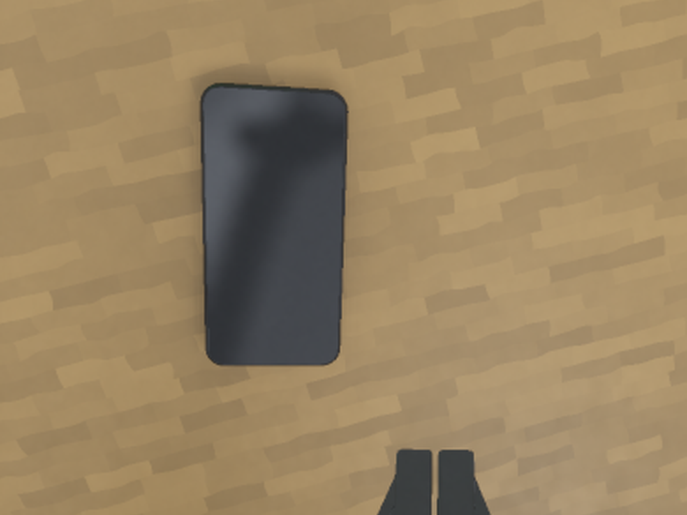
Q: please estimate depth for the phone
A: about 0.415 m
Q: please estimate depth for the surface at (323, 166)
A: about 0.410 m
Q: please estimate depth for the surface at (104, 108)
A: about 0.391 m
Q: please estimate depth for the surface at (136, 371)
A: about 0.435 m
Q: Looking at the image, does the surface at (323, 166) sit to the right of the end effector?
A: no
